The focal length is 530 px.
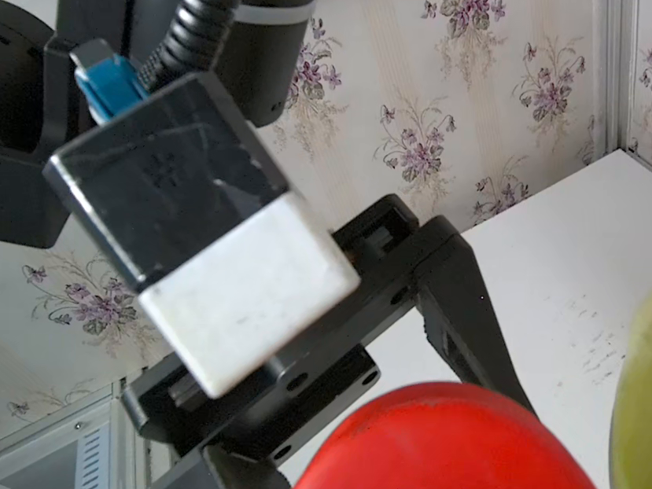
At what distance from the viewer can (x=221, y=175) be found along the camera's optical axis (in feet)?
0.323

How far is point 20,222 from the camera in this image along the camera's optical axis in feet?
0.651

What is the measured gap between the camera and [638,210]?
66.5 centimetres

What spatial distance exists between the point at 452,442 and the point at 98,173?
72mm

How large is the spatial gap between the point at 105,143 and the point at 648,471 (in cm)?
26.6

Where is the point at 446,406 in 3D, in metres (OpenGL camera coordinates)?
(0.020, -0.025, -0.084)

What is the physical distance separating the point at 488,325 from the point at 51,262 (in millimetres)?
640

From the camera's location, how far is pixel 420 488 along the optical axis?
8.3 centimetres

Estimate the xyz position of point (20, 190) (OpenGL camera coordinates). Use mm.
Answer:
(-89, 15, -189)

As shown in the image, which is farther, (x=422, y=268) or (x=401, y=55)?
(x=401, y=55)

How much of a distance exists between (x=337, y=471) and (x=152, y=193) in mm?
53

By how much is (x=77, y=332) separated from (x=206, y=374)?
721mm

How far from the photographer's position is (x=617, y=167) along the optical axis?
0.733m

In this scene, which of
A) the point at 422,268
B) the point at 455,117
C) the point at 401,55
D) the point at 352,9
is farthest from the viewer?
the point at 455,117

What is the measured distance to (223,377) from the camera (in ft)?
0.319

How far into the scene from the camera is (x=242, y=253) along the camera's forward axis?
9.8cm

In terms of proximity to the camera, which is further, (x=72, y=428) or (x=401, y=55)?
(x=72, y=428)

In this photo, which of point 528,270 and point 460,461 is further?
point 528,270

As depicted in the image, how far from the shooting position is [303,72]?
0.645 m

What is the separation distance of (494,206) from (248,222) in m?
0.782

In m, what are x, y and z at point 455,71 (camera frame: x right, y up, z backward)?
(0.176, 0.215, -0.686)

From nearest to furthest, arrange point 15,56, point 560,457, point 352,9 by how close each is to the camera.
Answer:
point 560,457 → point 15,56 → point 352,9

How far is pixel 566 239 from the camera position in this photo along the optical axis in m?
0.680
